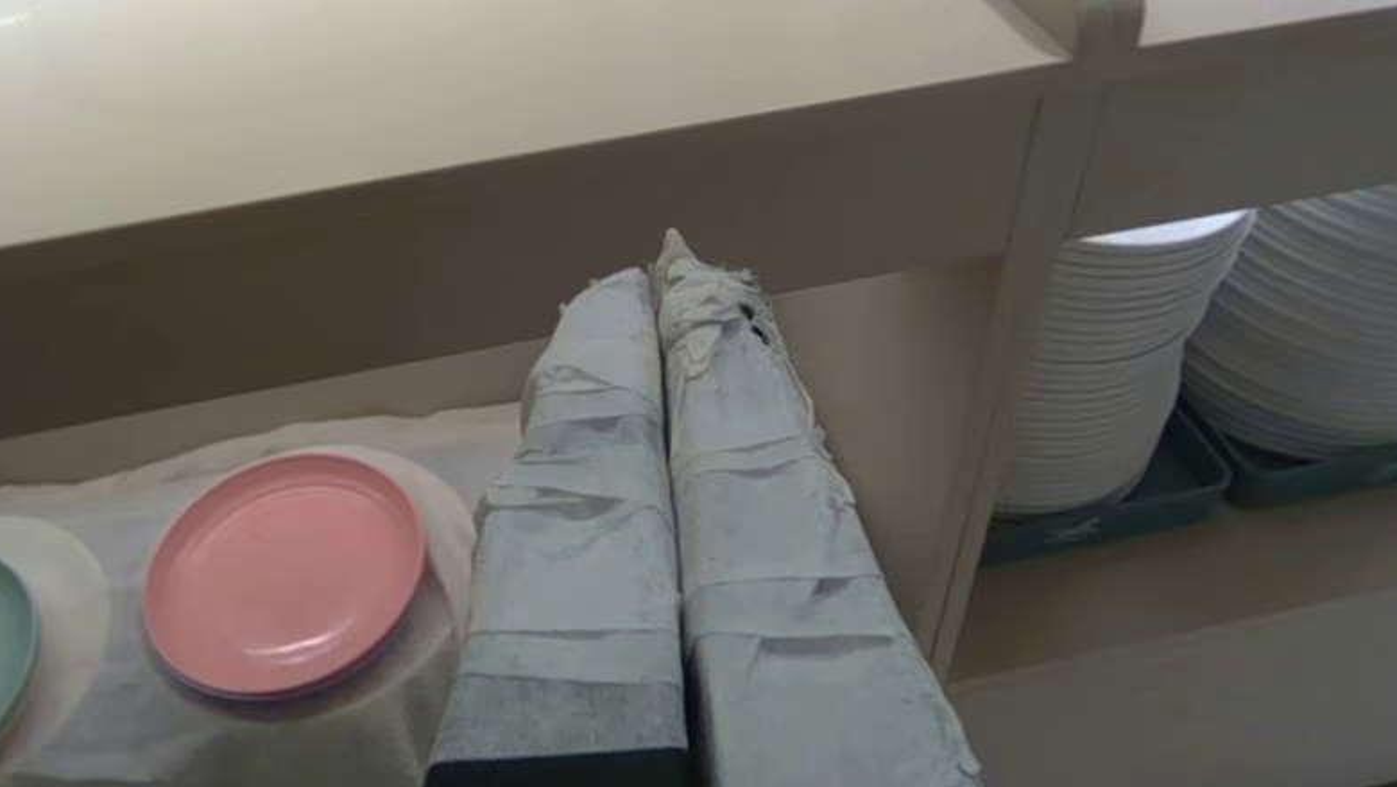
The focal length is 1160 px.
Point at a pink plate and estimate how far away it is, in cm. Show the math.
Position in the image: (282, 583)
Edge pixels: (160, 652), (409, 499)
Span in pixels = √((409 - 160)² + (652 - 499)²) = 292 px
Real span ≈ 19.3 cm
Depth = focal length × real span / span in pixels = 1160 × 19.3 / 292 = 76.7 cm
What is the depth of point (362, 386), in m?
0.957
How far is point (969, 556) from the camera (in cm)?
70.3
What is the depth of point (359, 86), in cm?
47.9
